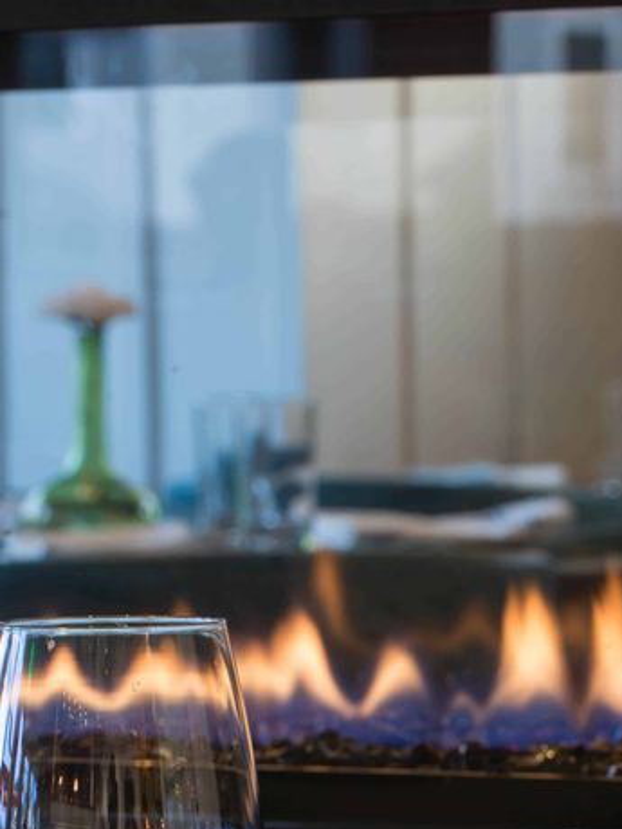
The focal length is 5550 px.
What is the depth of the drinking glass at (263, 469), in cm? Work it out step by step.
Endpoints: (257, 394), (257, 544)
Real size ≈ 7.7 cm
Size in pixels = 544 - 394 = 150 px
Depth = focal length * real size / size in pixels = 5550 * 7.7 / 150 = 284.9 cm
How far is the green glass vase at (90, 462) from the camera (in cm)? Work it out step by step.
Endpoints: (75, 290), (94, 528)
Real size ≈ 12.4 cm
Size in pixels = sqrt((94 - 75)^2 + (528 - 290)^2) = 239 px
Depth = focal length * real size / size in pixels = 5550 * 12.4 / 239 = 287.9 cm
